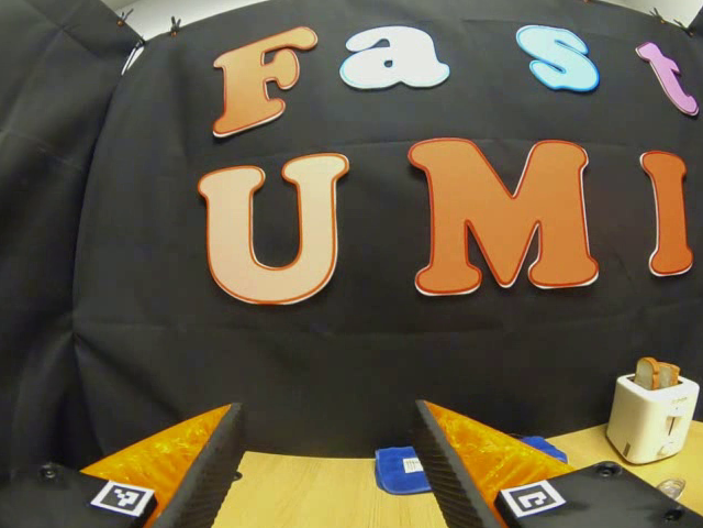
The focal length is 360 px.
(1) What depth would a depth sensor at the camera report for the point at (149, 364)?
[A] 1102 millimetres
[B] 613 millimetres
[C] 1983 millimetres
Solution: B
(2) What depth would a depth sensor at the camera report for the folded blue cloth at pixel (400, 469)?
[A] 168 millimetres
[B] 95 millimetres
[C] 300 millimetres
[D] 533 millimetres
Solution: D
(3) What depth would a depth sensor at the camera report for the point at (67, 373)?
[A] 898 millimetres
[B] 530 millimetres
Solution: B
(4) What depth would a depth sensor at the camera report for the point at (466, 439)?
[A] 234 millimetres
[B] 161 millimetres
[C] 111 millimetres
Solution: C
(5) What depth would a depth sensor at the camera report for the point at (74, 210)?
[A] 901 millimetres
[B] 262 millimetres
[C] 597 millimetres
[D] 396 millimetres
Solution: C
